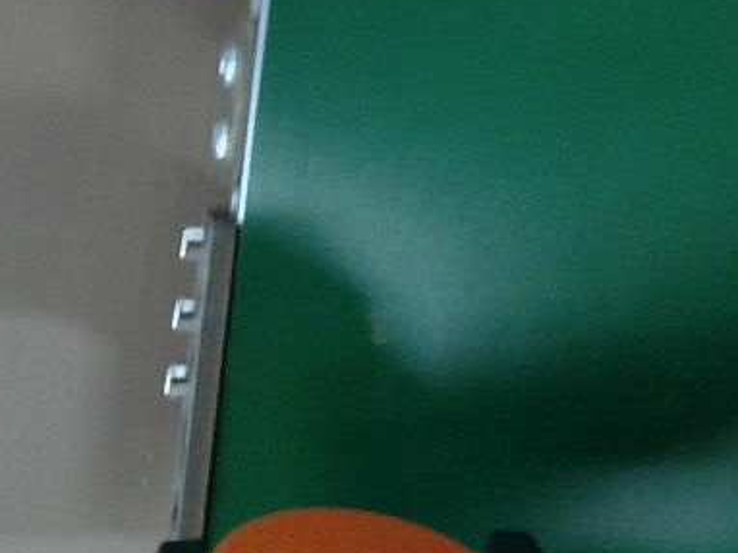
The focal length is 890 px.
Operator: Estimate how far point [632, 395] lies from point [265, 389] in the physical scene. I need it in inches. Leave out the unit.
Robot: 3.2
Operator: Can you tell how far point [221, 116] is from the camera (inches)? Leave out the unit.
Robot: 9.4
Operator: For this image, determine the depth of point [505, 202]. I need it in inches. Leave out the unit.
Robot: 7.4
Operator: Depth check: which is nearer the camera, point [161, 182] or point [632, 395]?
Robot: point [632, 395]
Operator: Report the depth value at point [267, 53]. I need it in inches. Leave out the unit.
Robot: 6.7
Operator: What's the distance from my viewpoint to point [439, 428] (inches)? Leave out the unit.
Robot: 7.6
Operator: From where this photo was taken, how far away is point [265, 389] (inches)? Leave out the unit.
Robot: 7.2
